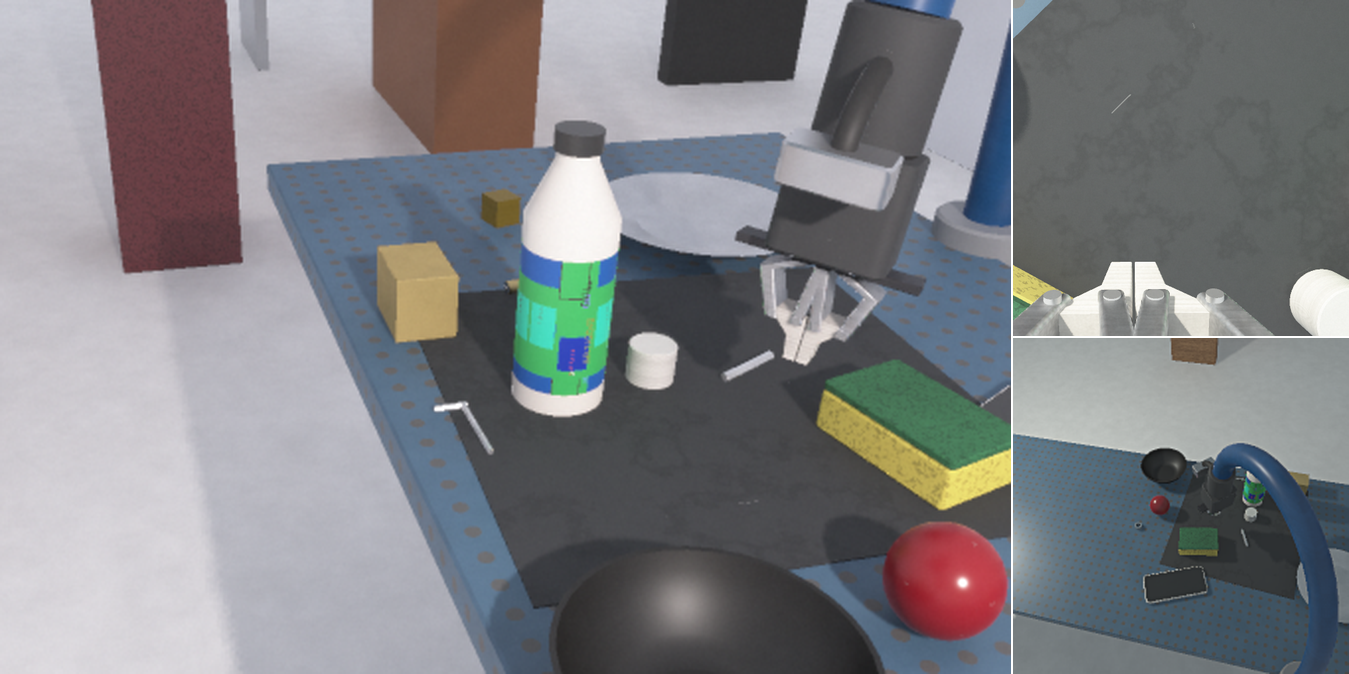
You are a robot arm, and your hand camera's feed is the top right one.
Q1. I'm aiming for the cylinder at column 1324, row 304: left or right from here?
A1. right

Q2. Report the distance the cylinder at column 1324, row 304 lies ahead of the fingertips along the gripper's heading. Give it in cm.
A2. about 3.9 cm

